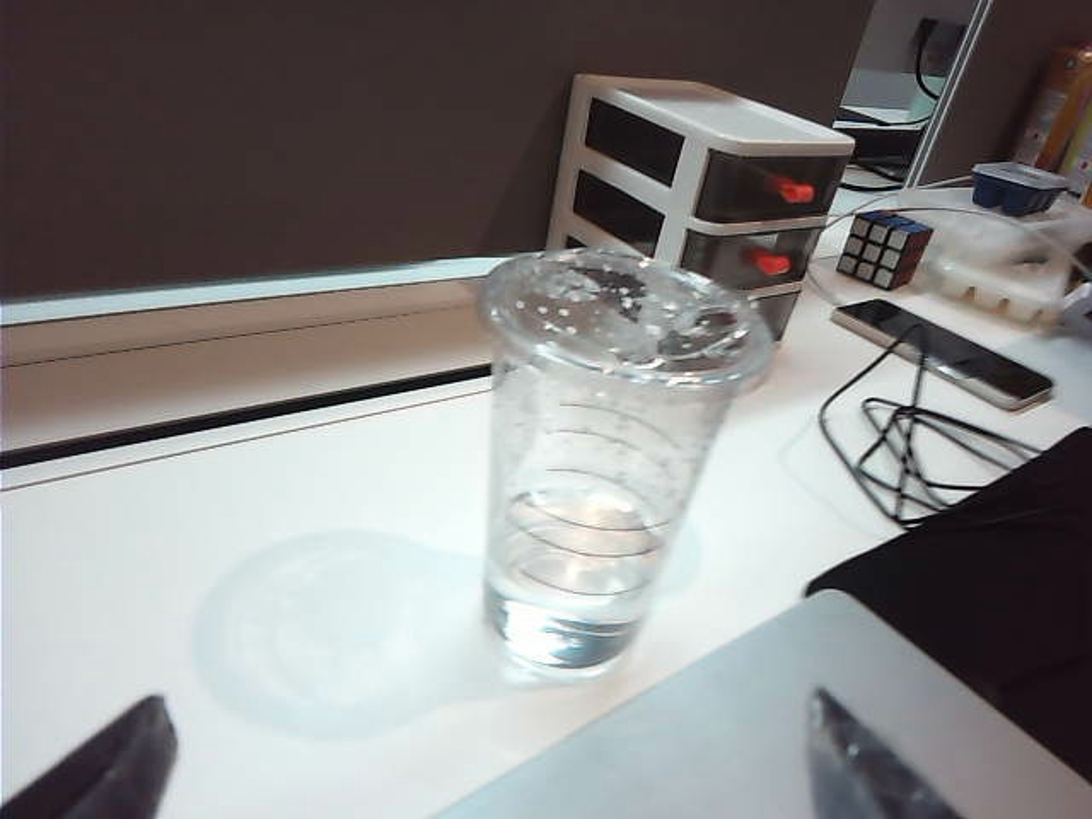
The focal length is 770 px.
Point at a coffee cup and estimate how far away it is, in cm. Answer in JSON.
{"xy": [611, 459], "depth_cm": 23.4}
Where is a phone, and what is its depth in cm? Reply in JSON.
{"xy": [942, 352], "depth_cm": 61.9}
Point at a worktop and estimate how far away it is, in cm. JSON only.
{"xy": [205, 511], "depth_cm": 34.2}
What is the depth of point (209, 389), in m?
0.420
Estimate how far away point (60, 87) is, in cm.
38.9
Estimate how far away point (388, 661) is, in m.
0.291
